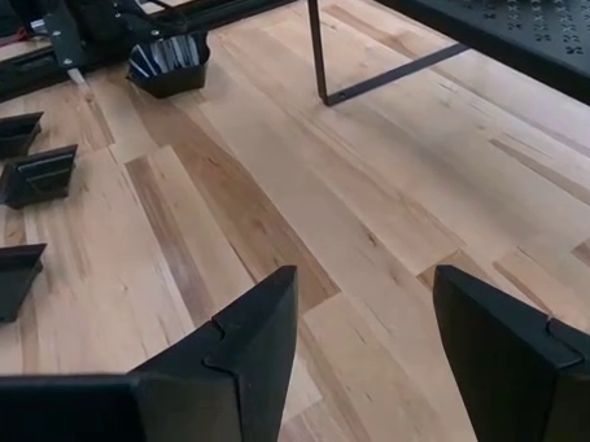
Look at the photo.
**right of the claw: the small square plate @ 34,180? Yes or no?**
no

